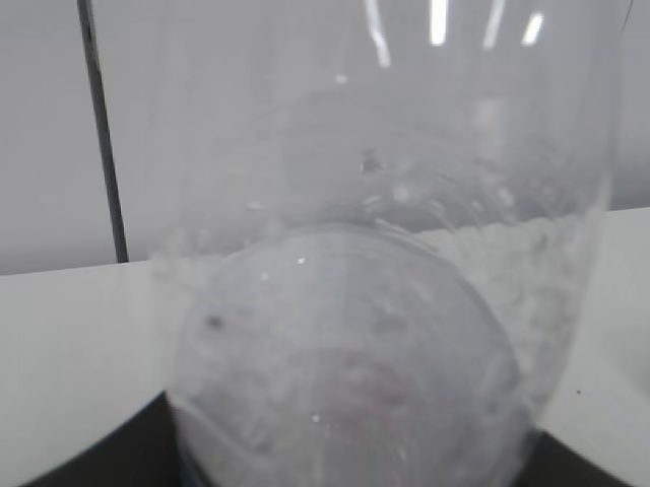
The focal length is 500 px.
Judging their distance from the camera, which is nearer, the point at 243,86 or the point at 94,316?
the point at 94,316

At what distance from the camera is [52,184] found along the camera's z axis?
324mm

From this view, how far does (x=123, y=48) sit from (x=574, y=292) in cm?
33.0

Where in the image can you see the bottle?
(386, 255)

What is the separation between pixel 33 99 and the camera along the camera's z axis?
0.979 feet

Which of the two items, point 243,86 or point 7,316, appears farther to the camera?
point 243,86

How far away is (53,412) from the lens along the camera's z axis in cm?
22.4

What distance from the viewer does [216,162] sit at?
37.2cm

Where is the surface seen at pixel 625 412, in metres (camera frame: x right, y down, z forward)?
(0.147, 0.091, 0.246)

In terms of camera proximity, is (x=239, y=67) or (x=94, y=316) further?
(x=239, y=67)

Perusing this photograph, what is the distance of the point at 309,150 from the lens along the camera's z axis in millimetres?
389

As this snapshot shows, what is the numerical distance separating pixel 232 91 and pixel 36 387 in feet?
0.715

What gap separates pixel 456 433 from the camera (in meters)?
0.089

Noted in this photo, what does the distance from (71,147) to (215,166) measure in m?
0.096

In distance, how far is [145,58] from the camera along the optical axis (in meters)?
0.309

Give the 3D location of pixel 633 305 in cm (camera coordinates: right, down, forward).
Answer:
(19.8, 5.1, 32.3)

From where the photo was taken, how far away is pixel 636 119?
467 millimetres

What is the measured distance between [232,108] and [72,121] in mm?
103
